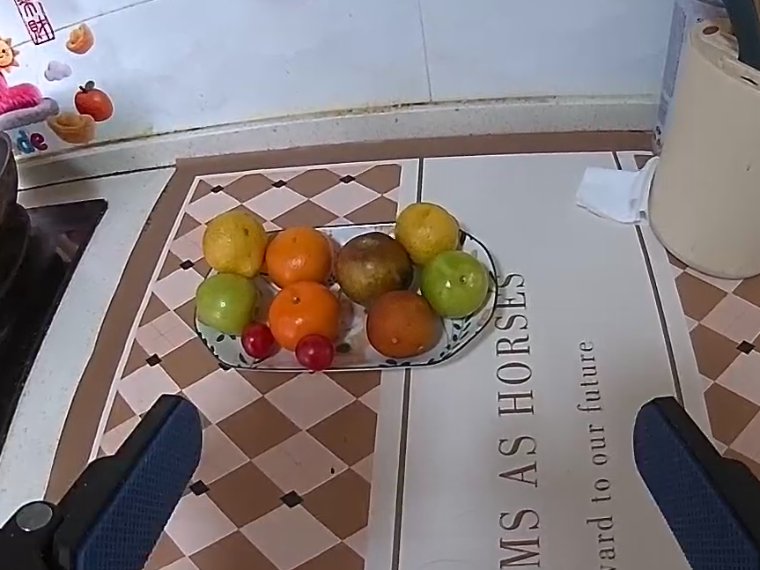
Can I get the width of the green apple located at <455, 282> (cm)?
About 5.2 cm.
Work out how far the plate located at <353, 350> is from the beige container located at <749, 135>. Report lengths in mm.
Just about 372 mm.
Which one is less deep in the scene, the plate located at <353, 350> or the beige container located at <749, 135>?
The beige container is in front.
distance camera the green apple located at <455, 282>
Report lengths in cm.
Depth: 43.1 cm.
